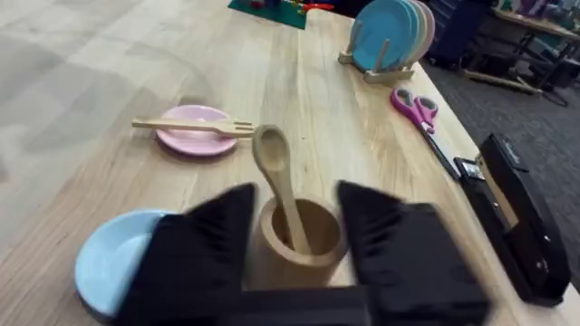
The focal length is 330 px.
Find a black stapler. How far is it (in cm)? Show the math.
Pixel: (512, 208)
Endpoints: (479, 151), (561, 302)
Size in pixels = √((561 - 479)² + (302 - 151)²) = 172 px
Physical size ≈ 16.5 cm
Distance = focal length × physical size / size in pixels = 330 × 16.5 / 172 = 31.7 cm
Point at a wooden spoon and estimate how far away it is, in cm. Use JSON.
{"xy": [275, 177], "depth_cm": 21.5}
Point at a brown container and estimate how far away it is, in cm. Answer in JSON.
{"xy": [292, 272], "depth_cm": 19.0}
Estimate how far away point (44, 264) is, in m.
0.204
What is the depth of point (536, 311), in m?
0.277
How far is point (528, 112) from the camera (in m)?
3.152
